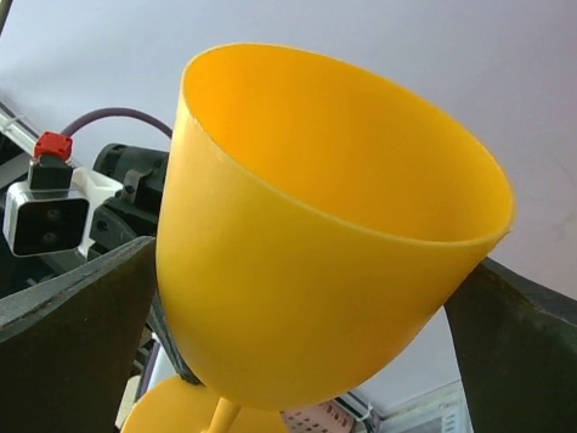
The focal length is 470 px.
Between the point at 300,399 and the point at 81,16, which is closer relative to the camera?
the point at 300,399

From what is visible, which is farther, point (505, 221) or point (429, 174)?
point (429, 174)

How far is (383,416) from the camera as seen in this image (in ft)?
3.030

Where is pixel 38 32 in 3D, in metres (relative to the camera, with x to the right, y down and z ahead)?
(-0.365, -0.269, 0.692)

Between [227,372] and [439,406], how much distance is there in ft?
2.663

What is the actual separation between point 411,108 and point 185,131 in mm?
80

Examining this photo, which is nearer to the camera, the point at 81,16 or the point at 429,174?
the point at 429,174

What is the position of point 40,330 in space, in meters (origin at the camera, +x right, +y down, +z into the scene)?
(-0.046, 0.021, 0.092)

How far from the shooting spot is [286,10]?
1.843 feet

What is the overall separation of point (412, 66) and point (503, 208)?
486 mm

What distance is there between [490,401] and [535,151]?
54.0 centimetres

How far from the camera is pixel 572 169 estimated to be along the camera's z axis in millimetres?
562

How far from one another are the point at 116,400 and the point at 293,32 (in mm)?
529

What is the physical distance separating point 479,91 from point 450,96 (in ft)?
0.112

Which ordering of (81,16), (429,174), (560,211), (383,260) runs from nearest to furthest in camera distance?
1. (383,260)
2. (429,174)
3. (560,211)
4. (81,16)

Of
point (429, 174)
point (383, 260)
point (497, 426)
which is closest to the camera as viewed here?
point (383, 260)

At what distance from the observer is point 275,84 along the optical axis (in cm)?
14.2

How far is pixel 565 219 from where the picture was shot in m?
0.601

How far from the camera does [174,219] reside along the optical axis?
0.106m

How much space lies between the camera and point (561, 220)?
603 millimetres

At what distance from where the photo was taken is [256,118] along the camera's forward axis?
5.63 inches

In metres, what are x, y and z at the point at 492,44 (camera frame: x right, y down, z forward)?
(0.231, -0.195, 0.510)

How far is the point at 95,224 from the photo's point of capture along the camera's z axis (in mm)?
284
